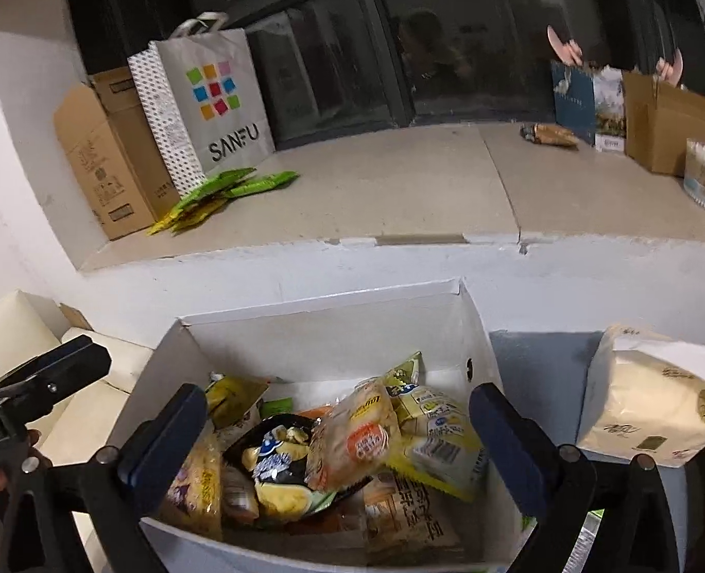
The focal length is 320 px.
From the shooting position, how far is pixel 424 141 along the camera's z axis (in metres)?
0.571

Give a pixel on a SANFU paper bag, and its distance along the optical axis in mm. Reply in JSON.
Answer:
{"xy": [217, 104], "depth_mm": 619}

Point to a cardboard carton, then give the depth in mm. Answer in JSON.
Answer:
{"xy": [99, 162], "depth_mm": 503}

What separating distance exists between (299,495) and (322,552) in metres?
0.062

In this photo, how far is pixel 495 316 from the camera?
0.324 metres

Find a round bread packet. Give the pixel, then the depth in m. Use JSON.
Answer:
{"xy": [356, 438], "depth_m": 0.165}

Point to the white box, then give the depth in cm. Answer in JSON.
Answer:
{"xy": [320, 320], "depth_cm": 28.2}

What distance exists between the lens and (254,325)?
11.53 inches

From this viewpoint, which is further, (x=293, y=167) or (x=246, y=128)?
(x=246, y=128)

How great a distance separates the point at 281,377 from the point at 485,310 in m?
0.237

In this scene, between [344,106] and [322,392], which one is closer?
[322,392]

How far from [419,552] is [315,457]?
10.5 centimetres

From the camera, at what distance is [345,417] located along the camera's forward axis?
0.627 ft

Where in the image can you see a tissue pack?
[649, 403]

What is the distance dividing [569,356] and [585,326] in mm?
45

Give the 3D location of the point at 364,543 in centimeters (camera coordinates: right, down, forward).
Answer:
(1.3, 19.1, 18.0)

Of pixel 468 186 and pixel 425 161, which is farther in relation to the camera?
pixel 425 161

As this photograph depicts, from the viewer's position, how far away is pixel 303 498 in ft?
0.619

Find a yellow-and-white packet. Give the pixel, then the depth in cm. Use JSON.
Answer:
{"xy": [433, 444], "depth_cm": 16.3}

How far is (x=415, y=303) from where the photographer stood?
0.857 feet

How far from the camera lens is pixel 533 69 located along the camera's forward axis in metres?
0.530

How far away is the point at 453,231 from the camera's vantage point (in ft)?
0.951

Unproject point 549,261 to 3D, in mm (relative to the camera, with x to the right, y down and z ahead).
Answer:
(191, -25, 263)
